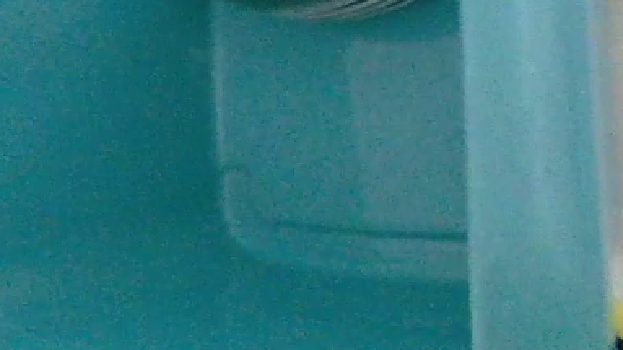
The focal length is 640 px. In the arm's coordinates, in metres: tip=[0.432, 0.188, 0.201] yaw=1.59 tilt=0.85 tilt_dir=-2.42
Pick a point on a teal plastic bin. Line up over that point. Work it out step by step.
Teal plastic bin: at (228, 238)
Where the gripper would land: (534, 235)
Gap right in the image ~ -0.133 m
Gap up in the image ~ -0.005 m
Image right, in the arm's axes = (cos(yaw), sin(yaw)) = (cos(1.59), sin(1.59)) = (-0.019, 1.000)
Image up, in the arm's axes = (-sin(yaw), cos(yaw)) = (-1.000, -0.019)
Move = gap right * image right + gap up * image up = -0.133 * (-0.019, 1.000) + (-0.005) * (-1.000, -0.019) = (0.008, -0.133) m
New position = tip + move = (0.432, 0.188) + (0.008, -0.133) = (0.440, 0.055) m
Distance to move = sqrt(0.008**2 + (-0.133)**2) = 0.133 m
Already lined up (within 0.02 m)? 0.133 >= 0.02, so no
